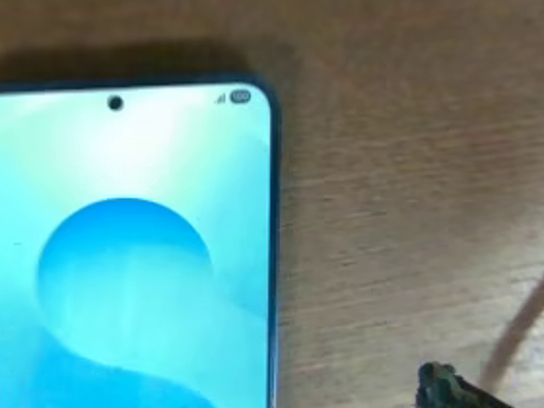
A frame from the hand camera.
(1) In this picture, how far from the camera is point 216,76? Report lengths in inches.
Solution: I'd say 6.0in.
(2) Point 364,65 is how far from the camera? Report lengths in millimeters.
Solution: 164mm.
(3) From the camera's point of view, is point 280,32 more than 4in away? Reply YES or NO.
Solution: YES.
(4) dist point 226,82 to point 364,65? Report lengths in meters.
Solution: Approximately 0.036m.
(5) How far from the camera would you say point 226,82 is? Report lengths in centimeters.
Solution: I'd estimate 15.0cm.
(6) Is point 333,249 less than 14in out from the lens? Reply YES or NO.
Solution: YES.
